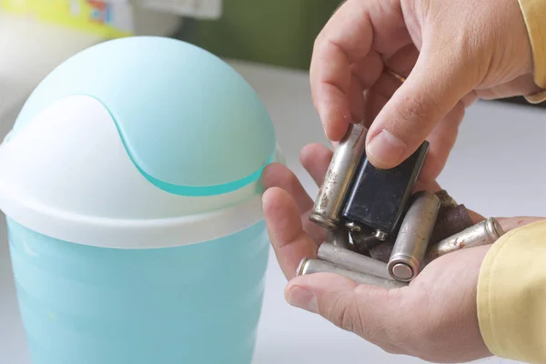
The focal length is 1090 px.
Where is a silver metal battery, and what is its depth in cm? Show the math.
Pixel: (345, 272)
Edge pixels: (299, 264), (405, 286)
Span in the image = √((405 − 299)² + (286 − 264)²) = 108 px
True span ≈ 4.8 cm
Depth = focal length × true span ÷ span in the image = 1090 × 4.8 ÷ 108 = 48.4 cm
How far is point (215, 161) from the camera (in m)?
0.480
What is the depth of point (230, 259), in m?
0.499
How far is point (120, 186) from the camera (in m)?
0.466
